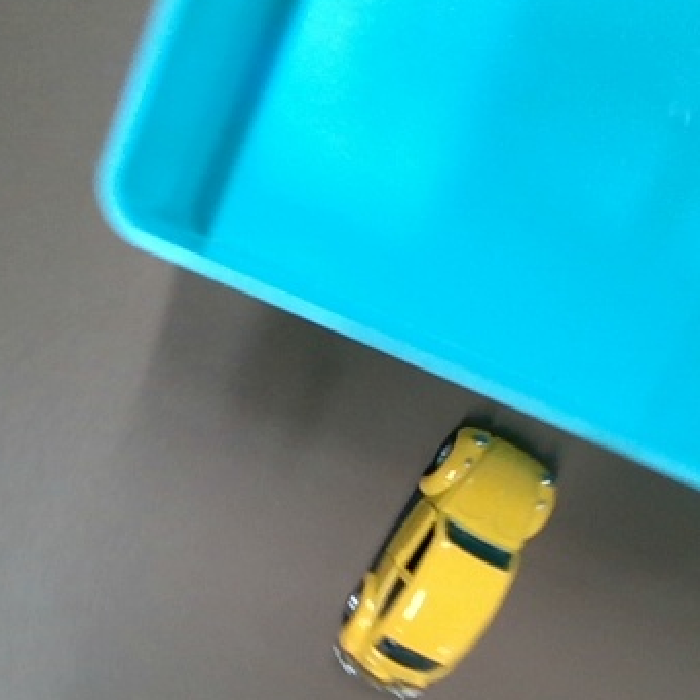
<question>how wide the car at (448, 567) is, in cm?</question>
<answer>Approximately 5.0 cm.</answer>
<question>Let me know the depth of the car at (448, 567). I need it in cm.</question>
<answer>Around 29.4 cm.</answer>
